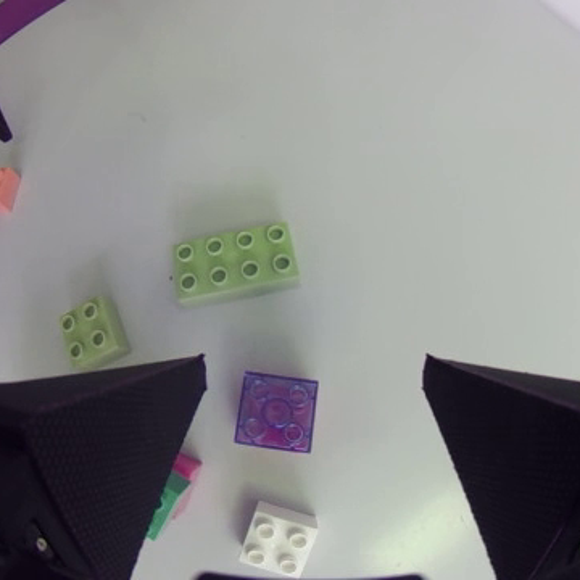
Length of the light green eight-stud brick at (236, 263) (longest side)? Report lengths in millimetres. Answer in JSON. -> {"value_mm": 64}
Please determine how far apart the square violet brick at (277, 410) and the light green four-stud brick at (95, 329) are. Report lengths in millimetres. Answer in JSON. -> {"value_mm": 105}
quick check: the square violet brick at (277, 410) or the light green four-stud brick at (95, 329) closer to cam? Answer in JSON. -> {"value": "square violet brick"}
